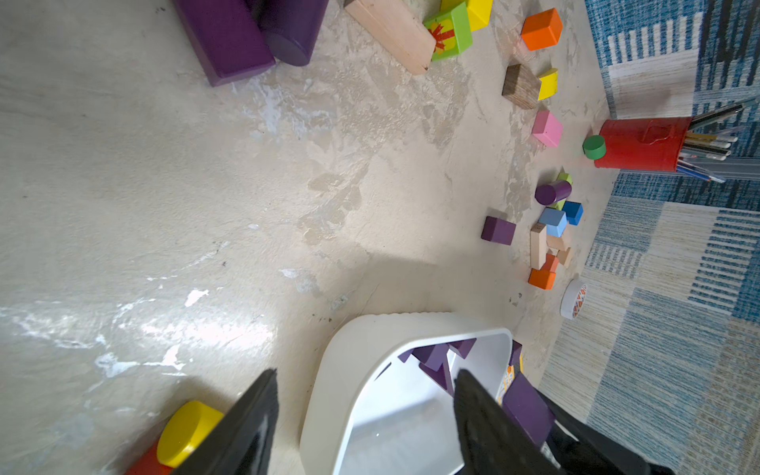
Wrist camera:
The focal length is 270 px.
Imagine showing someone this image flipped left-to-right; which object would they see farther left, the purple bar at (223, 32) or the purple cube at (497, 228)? the purple cube
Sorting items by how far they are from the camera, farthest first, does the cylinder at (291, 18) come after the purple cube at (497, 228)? yes
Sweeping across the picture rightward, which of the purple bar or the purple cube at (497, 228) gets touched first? the purple bar
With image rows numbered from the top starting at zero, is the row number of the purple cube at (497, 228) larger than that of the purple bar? yes
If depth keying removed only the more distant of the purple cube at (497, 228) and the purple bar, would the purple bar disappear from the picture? no
